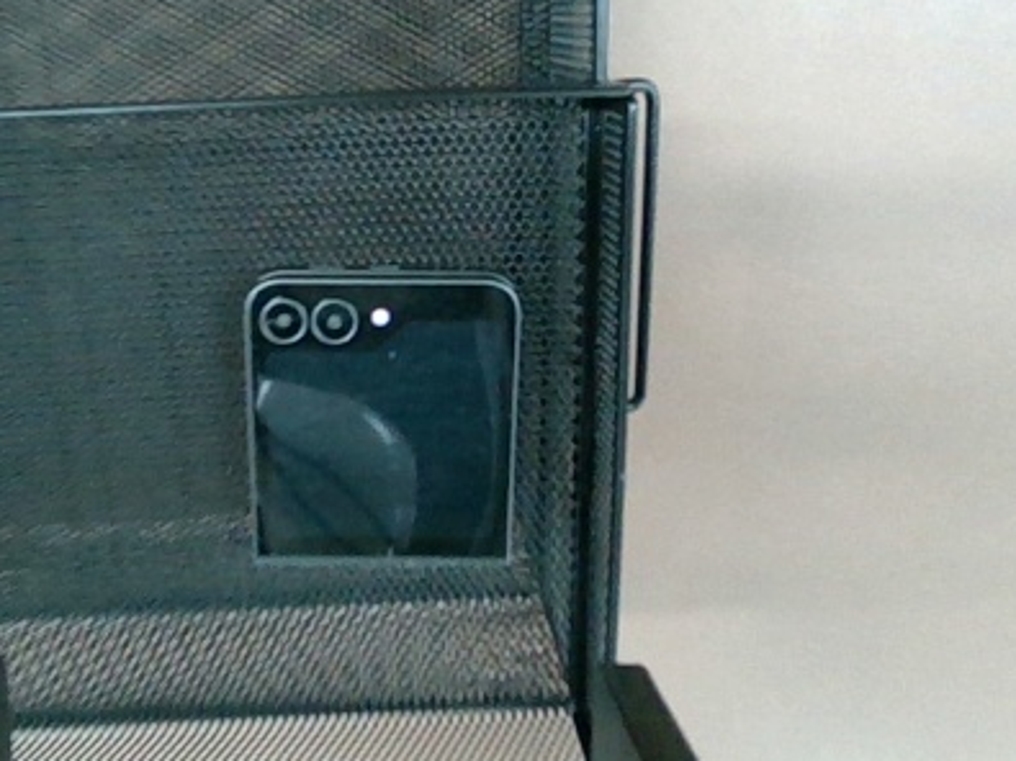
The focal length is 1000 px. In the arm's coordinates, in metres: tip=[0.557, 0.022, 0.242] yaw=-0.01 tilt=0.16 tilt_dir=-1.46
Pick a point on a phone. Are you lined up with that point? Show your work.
Phone: at (384, 374)
Where the gripper would land: (324, 434)
Offset right in the picture ≈ 0.017 m
Offset up in the picture ≈ 0.017 m
Picture right, in the arm's axes = (cos(yaw), sin(yaw)) = (cos(-0.01), sin(-0.01)) = (1.000, -0.010)
Picture up, in the arm's axes = (-sin(yaw), cos(yaw)) = (0.010, 1.000)
Move = offset right × picture right + offset up × picture up = 0.017 × (1.000, -0.010) + 0.017 × (0.010, 1.000) = (0.017, 0.017) m
Goal = tip + move = (0.557, 0.022) + (0.017, 0.017) = (0.574, 0.039) m
Distance to move = √(0.017² + 0.017²) = 0.024 m
Lined up (within 0.02 m)? 0.024 ≥ 0.02, so no
